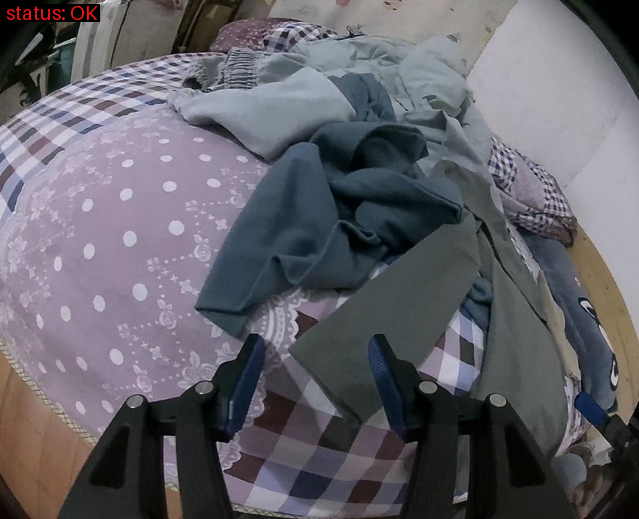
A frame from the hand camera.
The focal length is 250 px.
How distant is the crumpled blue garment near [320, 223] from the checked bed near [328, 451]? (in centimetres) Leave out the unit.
14
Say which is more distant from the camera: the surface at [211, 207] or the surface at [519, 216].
surface at [519, 216]
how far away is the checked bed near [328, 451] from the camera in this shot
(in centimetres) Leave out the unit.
12
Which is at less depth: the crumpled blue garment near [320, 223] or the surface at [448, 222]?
crumpled blue garment near [320, 223]
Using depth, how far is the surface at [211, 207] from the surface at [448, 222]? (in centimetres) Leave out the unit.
17
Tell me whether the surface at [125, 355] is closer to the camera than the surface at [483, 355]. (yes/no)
Yes
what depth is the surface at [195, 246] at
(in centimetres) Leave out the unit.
12
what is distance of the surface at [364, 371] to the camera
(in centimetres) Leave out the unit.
13
